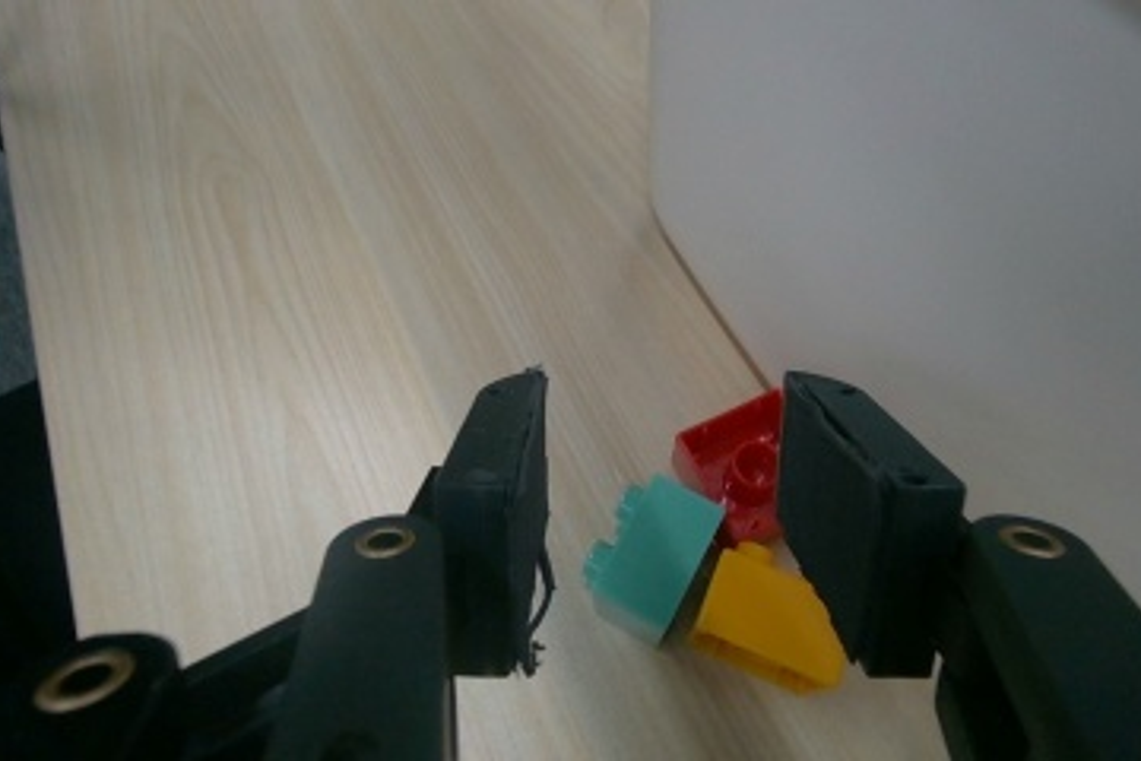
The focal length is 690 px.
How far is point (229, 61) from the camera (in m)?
0.283
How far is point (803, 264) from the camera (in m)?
0.153
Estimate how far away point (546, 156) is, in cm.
25.6
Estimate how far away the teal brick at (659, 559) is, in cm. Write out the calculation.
Actual span ≈ 2.1 cm
Endpoints: (613, 534), (697, 579)
Apparent span = √((697 − 613)² + (579 − 534)²) = 95 px
Distance = focal length × actual span ÷ apparent span = 690 × 2.1 ÷ 95 = 15.3 cm
